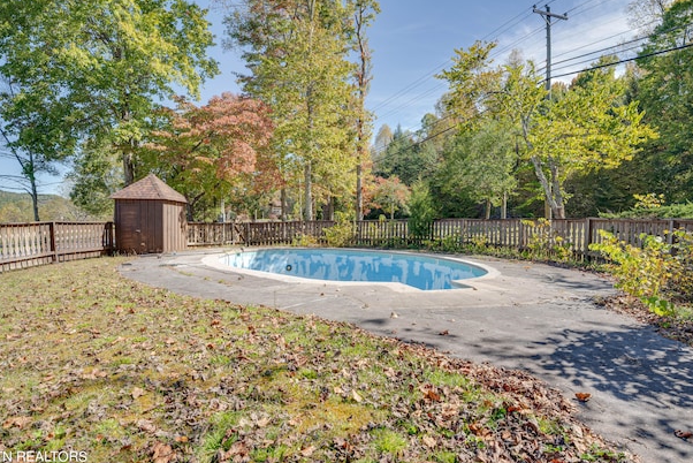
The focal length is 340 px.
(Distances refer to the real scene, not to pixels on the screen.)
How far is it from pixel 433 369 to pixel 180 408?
79.0 inches

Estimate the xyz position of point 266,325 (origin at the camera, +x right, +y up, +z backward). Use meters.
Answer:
(-0.98, -1.15, -4.22)

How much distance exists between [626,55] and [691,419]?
2831 centimetres

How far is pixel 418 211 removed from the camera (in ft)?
47.0

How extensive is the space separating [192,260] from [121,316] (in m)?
6.38

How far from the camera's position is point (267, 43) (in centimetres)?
2089

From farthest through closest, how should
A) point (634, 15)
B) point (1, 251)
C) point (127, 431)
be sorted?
point (634, 15) > point (1, 251) > point (127, 431)

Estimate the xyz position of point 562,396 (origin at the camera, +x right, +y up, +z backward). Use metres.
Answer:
(1.64, -1.26, -2.58)

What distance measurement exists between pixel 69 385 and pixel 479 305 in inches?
190

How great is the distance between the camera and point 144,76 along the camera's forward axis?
17.8m

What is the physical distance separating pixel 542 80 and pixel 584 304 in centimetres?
1049

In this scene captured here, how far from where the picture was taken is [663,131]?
19.0 metres

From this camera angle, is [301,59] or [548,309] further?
[301,59]

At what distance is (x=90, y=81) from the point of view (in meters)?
15.7

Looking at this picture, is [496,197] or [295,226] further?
[496,197]

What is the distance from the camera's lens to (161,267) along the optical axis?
921cm

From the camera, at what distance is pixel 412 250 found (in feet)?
45.0

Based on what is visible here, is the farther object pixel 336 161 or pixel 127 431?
pixel 336 161

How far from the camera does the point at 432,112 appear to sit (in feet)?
160

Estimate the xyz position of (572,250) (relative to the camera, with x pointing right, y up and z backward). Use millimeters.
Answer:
(6626, -555, -9963)

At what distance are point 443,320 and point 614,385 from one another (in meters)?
1.93

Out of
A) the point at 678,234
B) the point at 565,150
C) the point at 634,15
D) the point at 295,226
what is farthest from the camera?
the point at 634,15

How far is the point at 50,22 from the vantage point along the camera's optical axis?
49.2 ft
